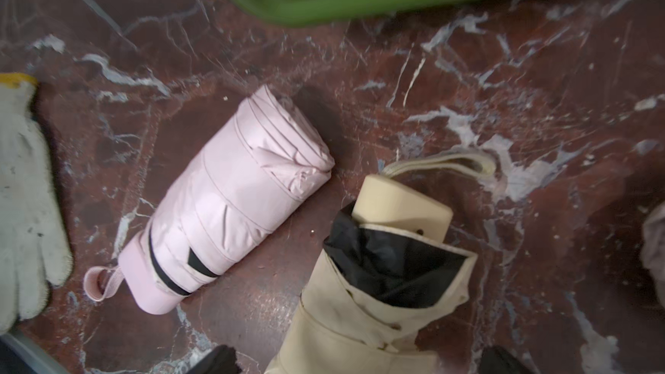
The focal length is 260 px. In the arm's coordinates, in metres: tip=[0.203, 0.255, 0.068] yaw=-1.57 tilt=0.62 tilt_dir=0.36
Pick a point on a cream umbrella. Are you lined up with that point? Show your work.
Cream umbrella: at (368, 296)
Where the gripper would land if lowered straight down: (367, 341)
Error right in the image ~ 0.003 m
Error up in the image ~ 0.020 m
Image right, in the arm's axes = (cos(yaw), sin(yaw)) = (cos(-1.57), sin(-1.57)) = (0.001, -1.000)
Image up, in the arm's axes = (-sin(yaw), cos(yaw)) = (1.000, 0.001)
Move = error right * image right + error up * image up = 0.003 * (0.001, -1.000) + 0.020 * (1.000, 0.001) = (0.020, -0.003) m
Target = tip + move = (0.203, 0.255) + (0.020, -0.003) = (0.223, 0.252) m
Distance to move = sqrt(0.020**2 + (-0.003)**2) = 0.02022 m
Lined up (within 0.02 m)? 0.02022 >= 0.02, so no
